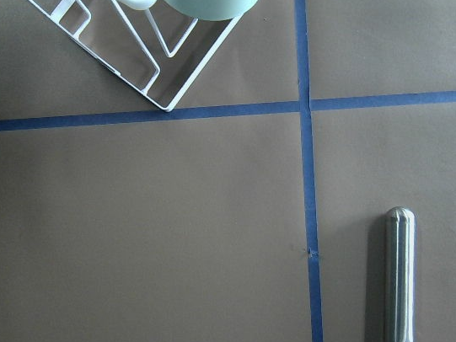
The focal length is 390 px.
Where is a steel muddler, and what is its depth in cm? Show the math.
Position in the image: (399, 303)
Edge pixels: (385, 296), (414, 297)
Size in the image = √((414 - 385)² + (297 - 296)²) = 29 px
Actual size ≈ 2.4 cm
Depth = focal length × actual size / size in the image = 390 × 2.4 / 29 = 32.3 cm
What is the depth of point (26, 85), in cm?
35.2
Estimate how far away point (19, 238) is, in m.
0.356
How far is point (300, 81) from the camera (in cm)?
34.7
